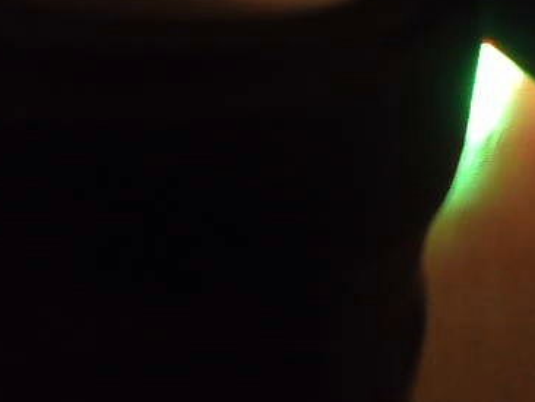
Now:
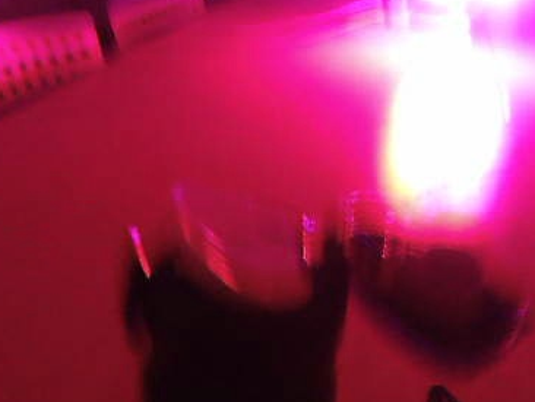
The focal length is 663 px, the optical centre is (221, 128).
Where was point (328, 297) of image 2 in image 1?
moved
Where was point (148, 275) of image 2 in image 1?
moved
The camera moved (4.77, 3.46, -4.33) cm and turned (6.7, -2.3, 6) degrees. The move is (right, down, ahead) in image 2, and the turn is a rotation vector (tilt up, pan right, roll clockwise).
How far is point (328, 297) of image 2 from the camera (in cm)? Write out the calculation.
Match in image 1: it moved, so can't triangulate
Depth: about 19.9 cm
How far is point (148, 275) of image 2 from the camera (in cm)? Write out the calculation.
Match in image 1: it moved, so can't triangulate
Depth: about 21.5 cm
